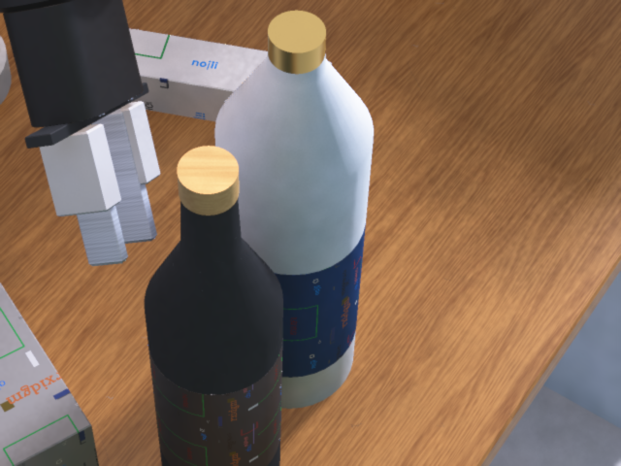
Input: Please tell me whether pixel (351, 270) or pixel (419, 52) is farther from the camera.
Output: Pixel (419, 52).
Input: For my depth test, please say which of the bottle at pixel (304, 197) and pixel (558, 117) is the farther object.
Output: Pixel (558, 117).
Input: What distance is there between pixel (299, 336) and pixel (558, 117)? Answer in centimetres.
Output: 33.4 cm.
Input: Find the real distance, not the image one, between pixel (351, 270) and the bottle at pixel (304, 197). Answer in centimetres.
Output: 10.1 cm.
